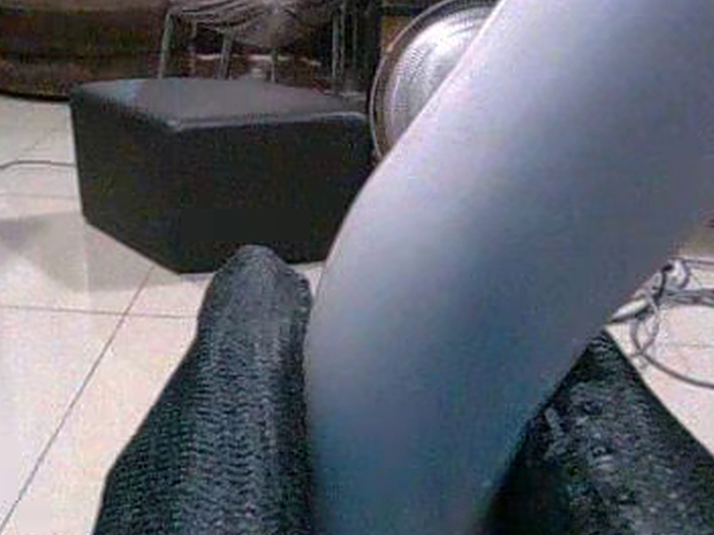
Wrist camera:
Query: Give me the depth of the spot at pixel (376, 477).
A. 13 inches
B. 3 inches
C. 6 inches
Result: B. 3 inches
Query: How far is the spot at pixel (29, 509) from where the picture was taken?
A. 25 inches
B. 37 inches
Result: B. 37 inches
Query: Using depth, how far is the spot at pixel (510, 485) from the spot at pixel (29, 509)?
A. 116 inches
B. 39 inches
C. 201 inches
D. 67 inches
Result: B. 39 inches
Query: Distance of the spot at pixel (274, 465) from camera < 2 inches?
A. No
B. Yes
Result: A. No
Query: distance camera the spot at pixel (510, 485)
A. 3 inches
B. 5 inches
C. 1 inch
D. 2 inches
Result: A. 3 inches
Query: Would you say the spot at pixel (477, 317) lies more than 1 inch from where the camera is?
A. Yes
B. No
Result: A. Yes
